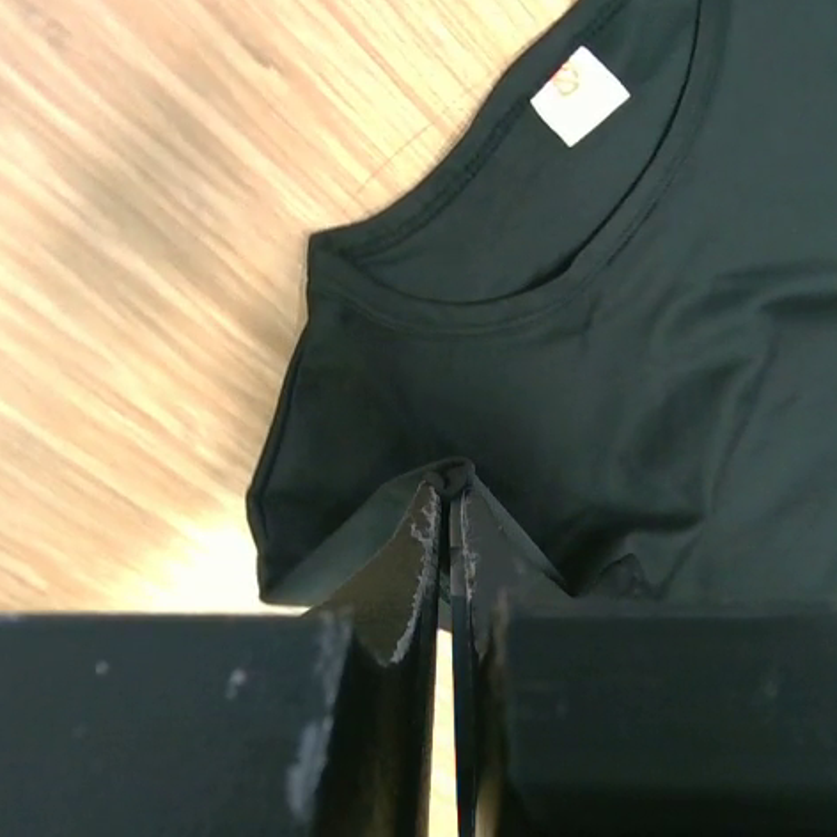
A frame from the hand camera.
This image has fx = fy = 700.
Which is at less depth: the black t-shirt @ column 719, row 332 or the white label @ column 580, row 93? the white label
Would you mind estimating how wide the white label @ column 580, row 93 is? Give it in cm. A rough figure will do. 3 centimetres
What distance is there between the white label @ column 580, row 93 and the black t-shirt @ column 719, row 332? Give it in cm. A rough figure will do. 11 centimetres
